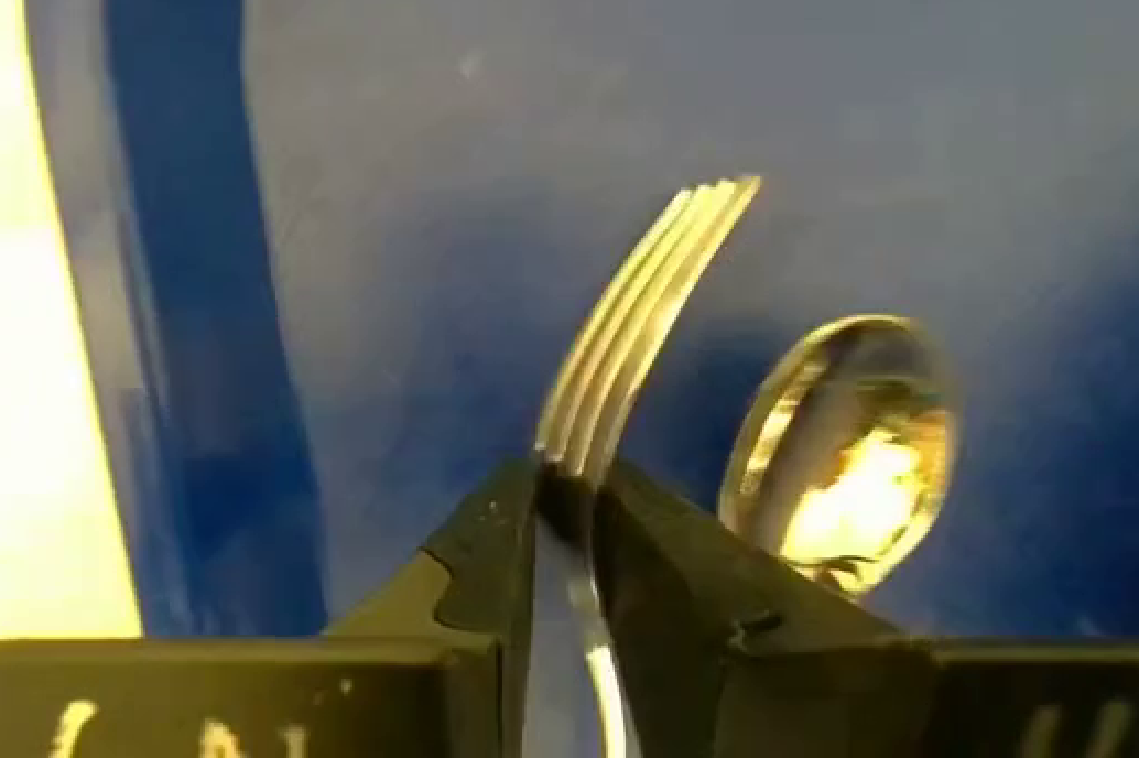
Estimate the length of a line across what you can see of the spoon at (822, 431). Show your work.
True span: about 3.1 cm
Opposite edges: (753, 399), (947, 490)
Apparent span = sqrt((947 - 753)^2 + (490 - 399)^2) = 214 px
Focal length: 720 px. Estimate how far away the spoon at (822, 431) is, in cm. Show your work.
Distance = focal length * true span / apparent span = 720 * 3.1 / 214 = 10.4 cm
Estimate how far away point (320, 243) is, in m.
0.11
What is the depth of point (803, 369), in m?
0.10
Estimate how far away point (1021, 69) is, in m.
0.12
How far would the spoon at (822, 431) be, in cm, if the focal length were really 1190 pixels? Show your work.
Distance = focal length * true span / apparent span = 1190 * 3.1 / 214 = 17.2 cm
